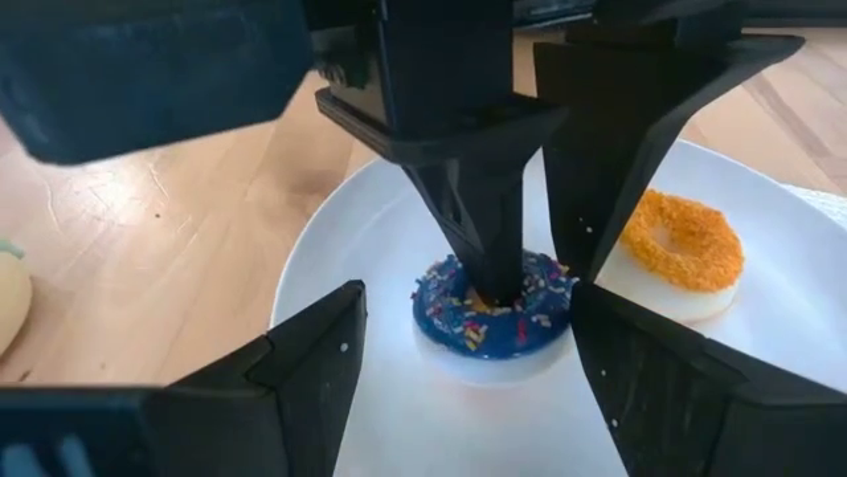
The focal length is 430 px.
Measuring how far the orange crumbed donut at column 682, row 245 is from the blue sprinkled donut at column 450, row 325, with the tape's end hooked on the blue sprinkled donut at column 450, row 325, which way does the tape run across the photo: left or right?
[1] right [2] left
1
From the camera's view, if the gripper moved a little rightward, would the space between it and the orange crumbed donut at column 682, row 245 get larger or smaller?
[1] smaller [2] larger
1
